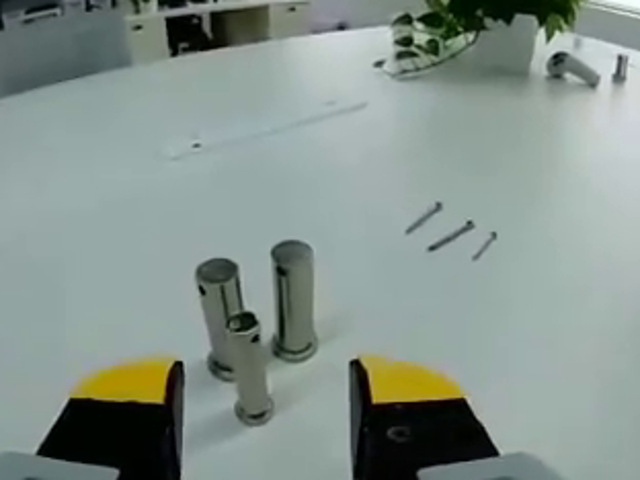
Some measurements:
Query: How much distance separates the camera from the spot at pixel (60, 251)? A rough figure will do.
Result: 0.30 m
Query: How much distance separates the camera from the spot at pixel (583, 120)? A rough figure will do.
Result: 0.57 m
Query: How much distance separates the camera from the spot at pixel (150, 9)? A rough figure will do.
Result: 2.77 m
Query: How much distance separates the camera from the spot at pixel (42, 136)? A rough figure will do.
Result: 0.51 m
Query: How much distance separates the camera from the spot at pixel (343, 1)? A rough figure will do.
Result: 3.23 m
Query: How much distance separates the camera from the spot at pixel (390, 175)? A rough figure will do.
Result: 0.41 m
